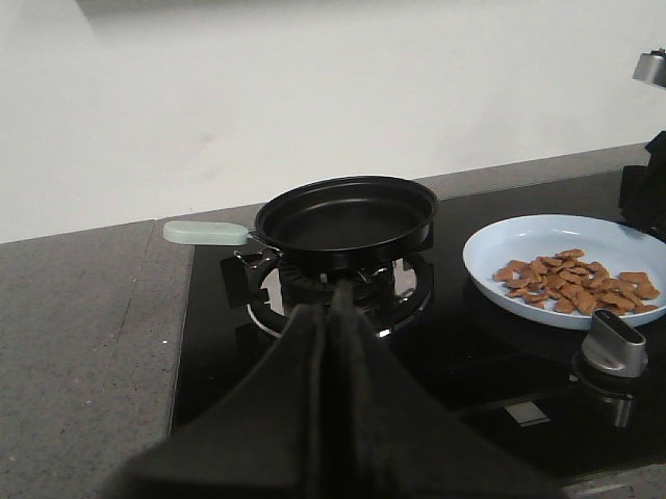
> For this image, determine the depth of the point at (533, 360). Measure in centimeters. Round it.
The point at (533, 360) appears at a camera distance of 39 centimeters.
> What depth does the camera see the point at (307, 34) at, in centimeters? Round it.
From the viewpoint of this photo, the point at (307, 34) is 65 centimeters away.
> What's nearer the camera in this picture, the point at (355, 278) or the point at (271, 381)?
Between the point at (355, 278) and the point at (271, 381), the one that comes first in depth is the point at (271, 381).
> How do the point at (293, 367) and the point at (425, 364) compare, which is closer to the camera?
Between the point at (425, 364) and the point at (293, 367), the nearer to the camera turns out to be the point at (293, 367).
